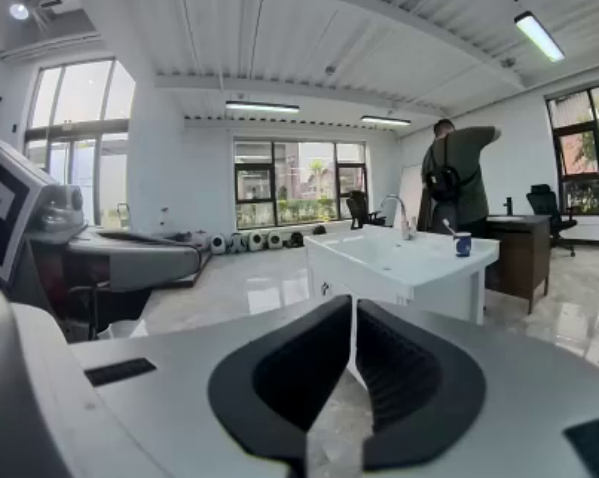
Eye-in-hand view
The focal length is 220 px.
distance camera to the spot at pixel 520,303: 134 centimetres
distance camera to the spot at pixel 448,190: 131 centimetres
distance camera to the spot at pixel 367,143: 510 centimetres
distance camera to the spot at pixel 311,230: 517 centimetres
